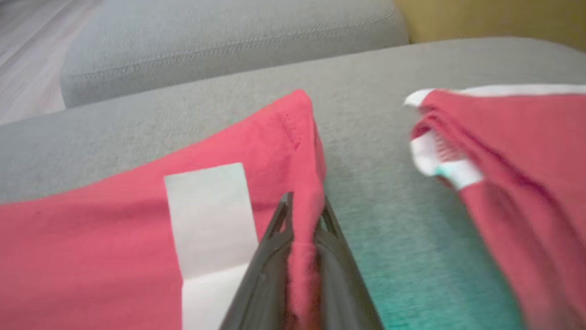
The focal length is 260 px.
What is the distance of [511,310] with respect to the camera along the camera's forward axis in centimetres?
9.1

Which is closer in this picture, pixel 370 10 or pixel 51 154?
pixel 51 154

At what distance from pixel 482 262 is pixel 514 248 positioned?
36 millimetres

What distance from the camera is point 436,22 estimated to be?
0.38 meters

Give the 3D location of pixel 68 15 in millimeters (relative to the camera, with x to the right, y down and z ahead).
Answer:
(-1400, -930, 1609)

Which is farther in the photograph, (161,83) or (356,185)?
(161,83)

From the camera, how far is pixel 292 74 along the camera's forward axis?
222mm

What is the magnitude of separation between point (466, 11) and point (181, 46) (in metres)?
0.39

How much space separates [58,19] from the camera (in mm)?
1591

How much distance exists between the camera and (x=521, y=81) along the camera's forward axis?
0.19 metres

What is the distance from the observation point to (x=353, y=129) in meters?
0.17

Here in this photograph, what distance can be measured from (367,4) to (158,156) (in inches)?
15.01

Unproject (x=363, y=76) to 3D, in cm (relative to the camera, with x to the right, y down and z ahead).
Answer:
(5.7, -7.2, 21.0)

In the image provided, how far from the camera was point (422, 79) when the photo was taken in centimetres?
19.9

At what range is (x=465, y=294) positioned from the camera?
0.318 feet

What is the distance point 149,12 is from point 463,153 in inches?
18.94

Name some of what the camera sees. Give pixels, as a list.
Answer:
- garment (97, 242)

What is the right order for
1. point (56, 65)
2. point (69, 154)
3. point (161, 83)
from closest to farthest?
1. point (69, 154)
2. point (161, 83)
3. point (56, 65)
